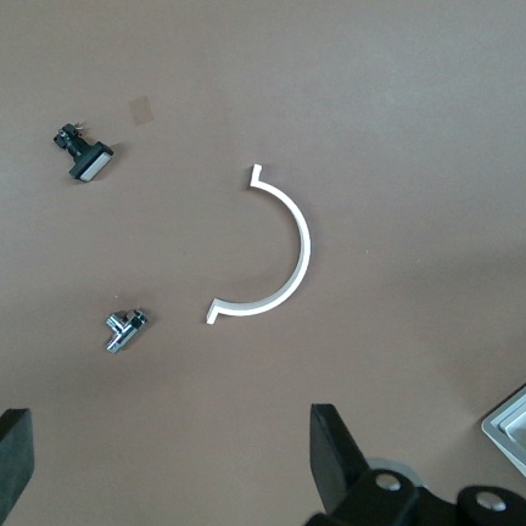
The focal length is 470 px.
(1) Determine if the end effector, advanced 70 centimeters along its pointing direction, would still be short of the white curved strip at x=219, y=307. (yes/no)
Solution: no
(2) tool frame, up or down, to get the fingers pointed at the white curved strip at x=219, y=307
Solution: down
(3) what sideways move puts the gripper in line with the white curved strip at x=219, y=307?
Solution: right: 0.029 meters
